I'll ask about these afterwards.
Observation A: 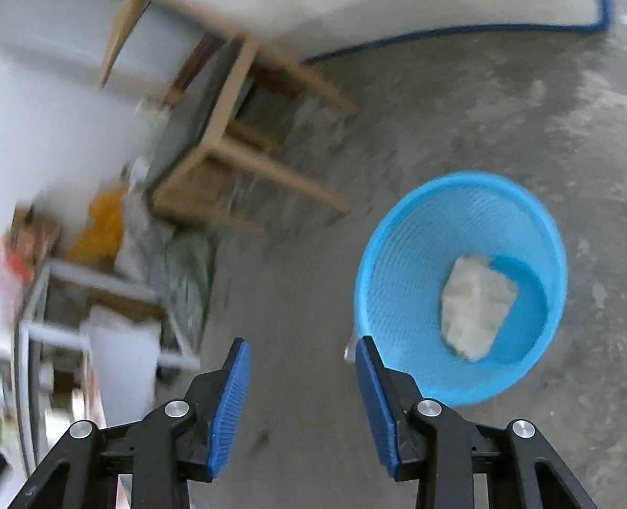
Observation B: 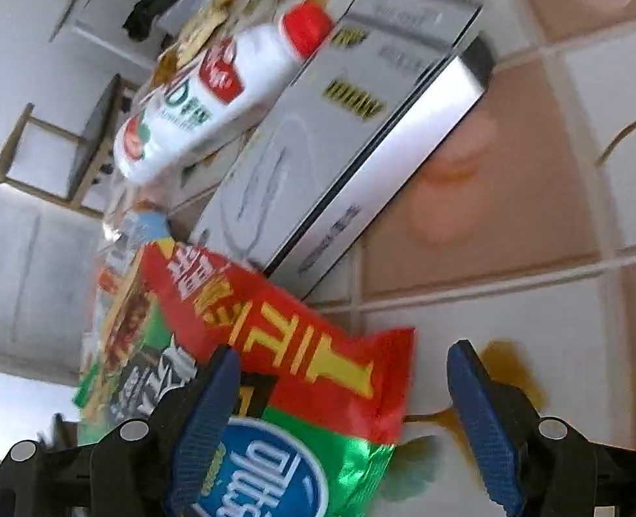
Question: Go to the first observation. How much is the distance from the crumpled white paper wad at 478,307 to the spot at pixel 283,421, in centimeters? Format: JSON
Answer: {"answer_cm": 57}

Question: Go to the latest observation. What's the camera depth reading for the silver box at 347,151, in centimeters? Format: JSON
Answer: {"answer_cm": 16}

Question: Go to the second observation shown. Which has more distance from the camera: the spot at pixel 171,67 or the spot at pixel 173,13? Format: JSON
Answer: {"answer": "spot at pixel 173,13"}

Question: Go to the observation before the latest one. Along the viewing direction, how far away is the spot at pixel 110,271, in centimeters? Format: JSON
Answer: {"answer_cm": 155}

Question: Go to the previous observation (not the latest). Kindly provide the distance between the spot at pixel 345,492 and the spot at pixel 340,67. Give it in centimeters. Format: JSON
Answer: {"answer_cm": 125}

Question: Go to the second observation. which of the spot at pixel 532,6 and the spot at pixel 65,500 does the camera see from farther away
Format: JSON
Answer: {"answer": "spot at pixel 532,6"}

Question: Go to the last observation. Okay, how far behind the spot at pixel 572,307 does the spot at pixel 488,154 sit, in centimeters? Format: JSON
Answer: {"answer_cm": 4}

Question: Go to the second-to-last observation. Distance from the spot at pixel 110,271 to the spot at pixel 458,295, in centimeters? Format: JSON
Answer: {"answer_cm": 175}

